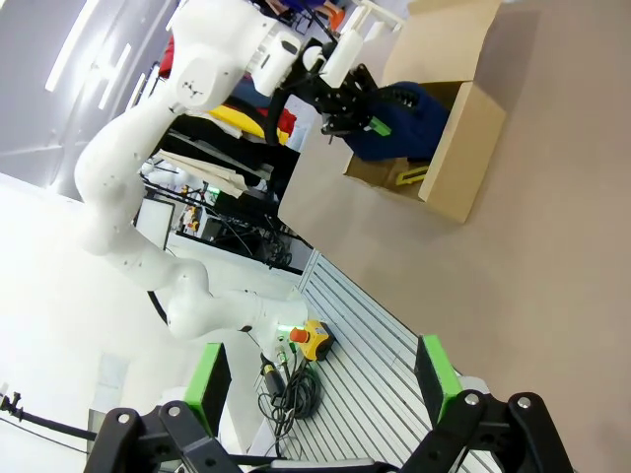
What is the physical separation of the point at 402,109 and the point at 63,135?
4.30 meters

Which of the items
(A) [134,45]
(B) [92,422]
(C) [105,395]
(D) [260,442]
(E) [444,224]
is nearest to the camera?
(E) [444,224]

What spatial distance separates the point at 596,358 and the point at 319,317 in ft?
2.56

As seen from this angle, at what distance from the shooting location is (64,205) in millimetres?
1651

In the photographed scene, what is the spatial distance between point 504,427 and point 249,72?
470 mm

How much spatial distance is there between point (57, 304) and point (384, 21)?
3.02m

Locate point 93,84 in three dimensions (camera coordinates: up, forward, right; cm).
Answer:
(199.0, 352.4, -276.2)

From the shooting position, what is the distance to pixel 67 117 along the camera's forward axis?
3177mm

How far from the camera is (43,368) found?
1.55 metres

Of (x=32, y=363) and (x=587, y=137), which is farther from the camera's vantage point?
(x=32, y=363)

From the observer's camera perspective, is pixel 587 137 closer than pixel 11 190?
Yes

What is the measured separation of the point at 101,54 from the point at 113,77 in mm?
1064

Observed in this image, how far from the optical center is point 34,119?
7.697ft

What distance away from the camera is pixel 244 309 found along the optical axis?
929 millimetres

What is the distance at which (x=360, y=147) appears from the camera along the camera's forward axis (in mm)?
580

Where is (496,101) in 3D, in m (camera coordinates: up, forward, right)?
(0.219, 0.468, 0.276)

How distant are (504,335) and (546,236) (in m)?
0.13

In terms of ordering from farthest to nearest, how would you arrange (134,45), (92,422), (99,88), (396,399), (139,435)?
(134,45) → (99,88) → (92,422) → (396,399) → (139,435)

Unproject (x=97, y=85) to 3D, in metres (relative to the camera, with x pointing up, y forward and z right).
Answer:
(2.061, 3.700, -2.826)

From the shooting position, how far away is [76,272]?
170.1 cm

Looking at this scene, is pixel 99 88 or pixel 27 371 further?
pixel 99 88

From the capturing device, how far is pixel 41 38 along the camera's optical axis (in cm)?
181.5

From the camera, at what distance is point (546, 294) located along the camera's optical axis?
1.105ft
